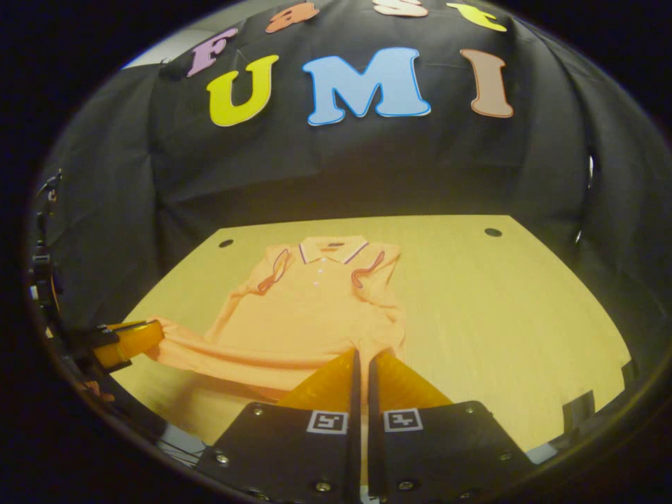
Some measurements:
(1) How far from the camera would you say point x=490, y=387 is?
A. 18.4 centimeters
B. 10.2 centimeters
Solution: A.
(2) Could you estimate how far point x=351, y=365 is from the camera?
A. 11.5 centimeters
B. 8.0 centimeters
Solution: A.
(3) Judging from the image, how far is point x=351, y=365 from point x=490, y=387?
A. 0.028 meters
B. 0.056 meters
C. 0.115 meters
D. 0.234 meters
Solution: D.
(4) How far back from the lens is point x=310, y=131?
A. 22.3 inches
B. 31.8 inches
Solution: A.
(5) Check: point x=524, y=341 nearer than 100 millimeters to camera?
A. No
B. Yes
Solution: A.
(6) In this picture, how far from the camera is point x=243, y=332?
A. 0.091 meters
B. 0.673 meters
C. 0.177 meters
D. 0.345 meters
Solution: D.
